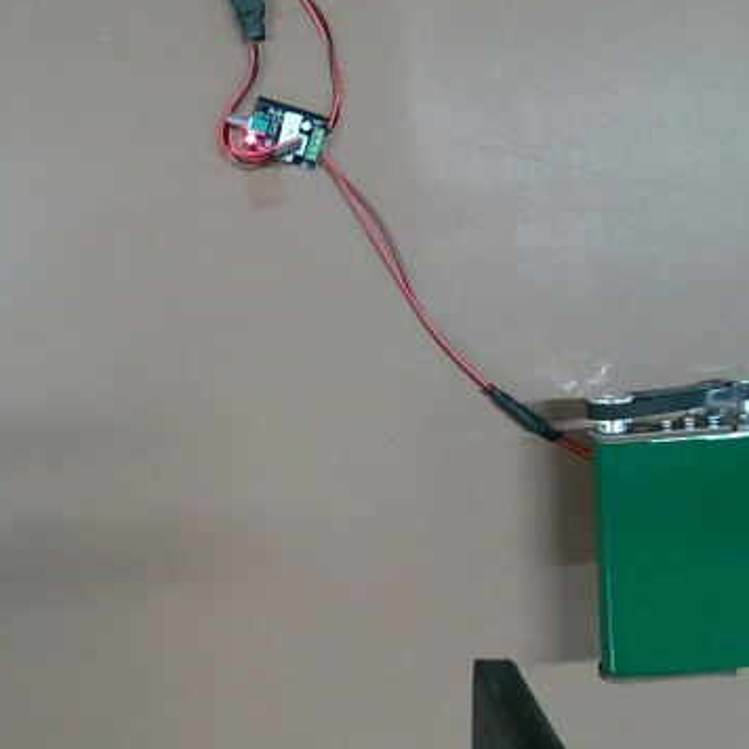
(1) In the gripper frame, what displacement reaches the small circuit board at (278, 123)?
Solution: 0.3 centimetres to the right, 19.1 centimetres up, 38.0 centimetres forward
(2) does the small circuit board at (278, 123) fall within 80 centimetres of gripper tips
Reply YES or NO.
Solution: YES
